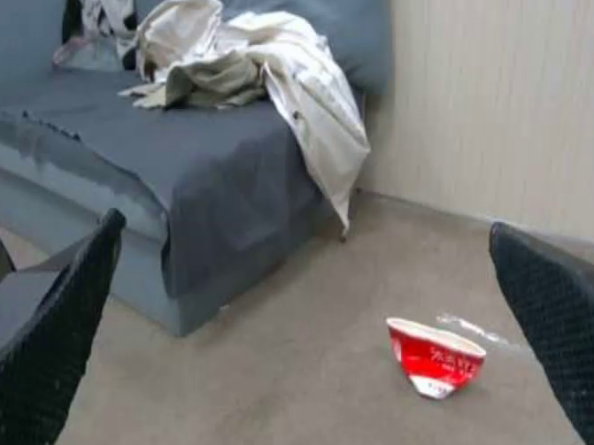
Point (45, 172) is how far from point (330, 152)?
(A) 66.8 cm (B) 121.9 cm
A
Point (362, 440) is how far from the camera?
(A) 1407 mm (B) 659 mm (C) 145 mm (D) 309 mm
B
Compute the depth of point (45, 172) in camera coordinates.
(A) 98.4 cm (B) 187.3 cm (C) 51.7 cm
A
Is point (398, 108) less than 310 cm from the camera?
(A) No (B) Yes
B
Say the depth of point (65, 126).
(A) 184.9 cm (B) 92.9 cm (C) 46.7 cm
B
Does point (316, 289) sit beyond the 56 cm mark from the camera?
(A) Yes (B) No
A
